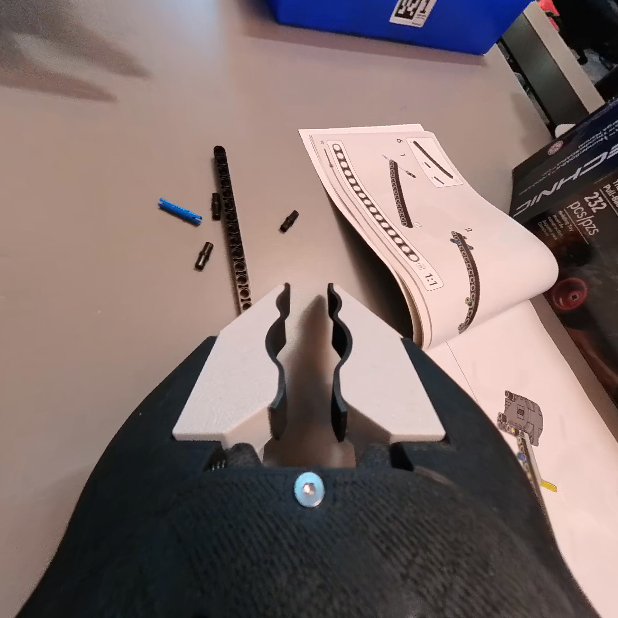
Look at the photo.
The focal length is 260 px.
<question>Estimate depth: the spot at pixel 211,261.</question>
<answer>Roughly 14.9cm.</answer>
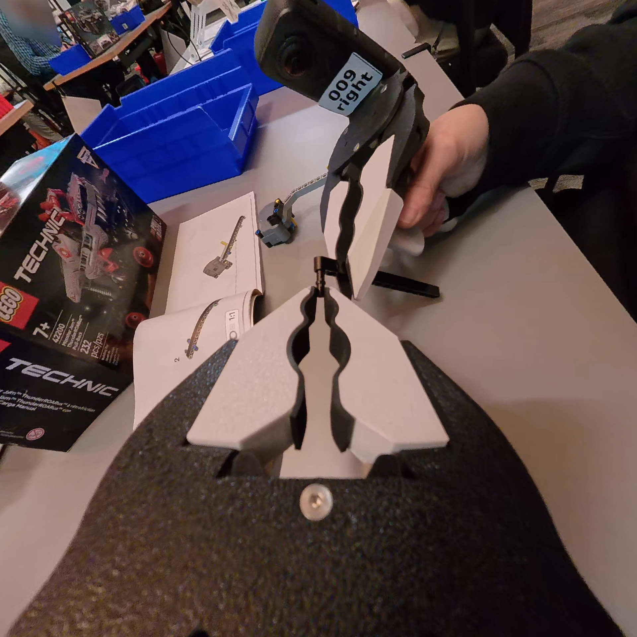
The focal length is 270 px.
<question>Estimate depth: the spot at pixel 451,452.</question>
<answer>Roughly 6.2cm.</answer>
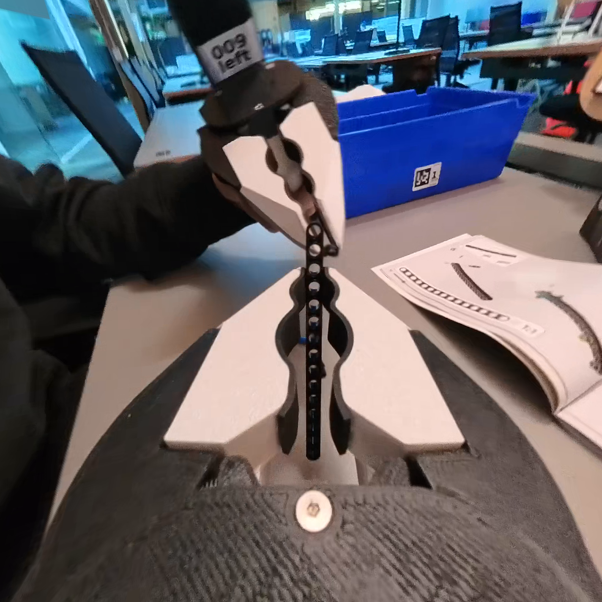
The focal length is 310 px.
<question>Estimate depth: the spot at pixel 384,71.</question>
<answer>Roughly 400.8cm.</answer>
